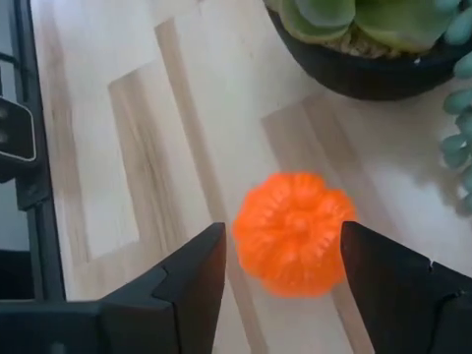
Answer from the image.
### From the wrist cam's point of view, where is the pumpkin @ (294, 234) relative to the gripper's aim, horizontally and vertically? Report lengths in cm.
Right: 0.5 cm; down: 0.6 cm

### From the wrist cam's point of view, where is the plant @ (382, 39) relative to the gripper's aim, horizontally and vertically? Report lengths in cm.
Right: 3.0 cm; up: 6.1 cm

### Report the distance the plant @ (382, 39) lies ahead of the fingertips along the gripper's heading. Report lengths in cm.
1.5 cm

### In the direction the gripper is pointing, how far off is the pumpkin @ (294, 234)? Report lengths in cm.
0.9 cm

